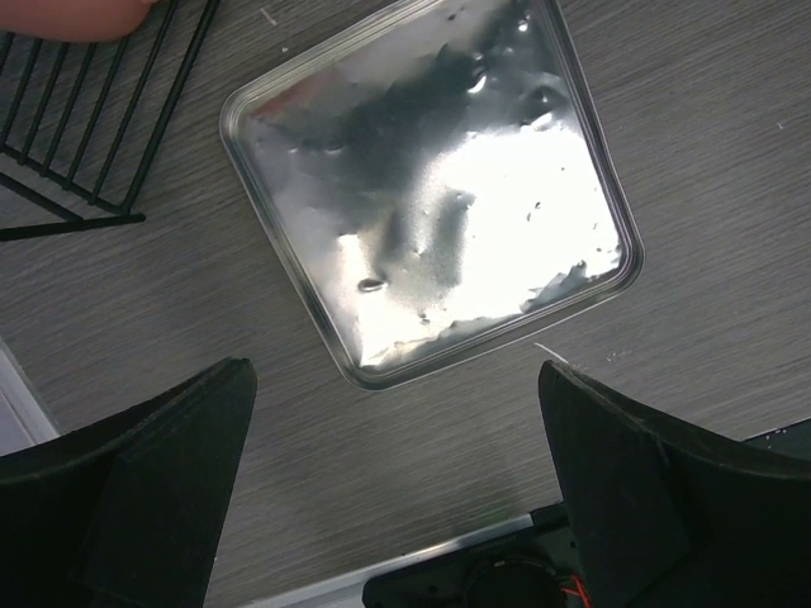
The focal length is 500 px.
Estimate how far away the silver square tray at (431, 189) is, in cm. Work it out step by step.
Physical size ≈ 19.2 cm
Edge pixels: (272, 245), (596, 115)
Apparent size = √((596 - 272)² + (245 - 115)²) = 349 px
Distance = focal length × physical size / apparent size = 500 × 19.2 / 349 = 27.5 cm
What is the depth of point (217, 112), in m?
0.272
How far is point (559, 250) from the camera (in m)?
0.282
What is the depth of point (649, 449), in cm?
8.5
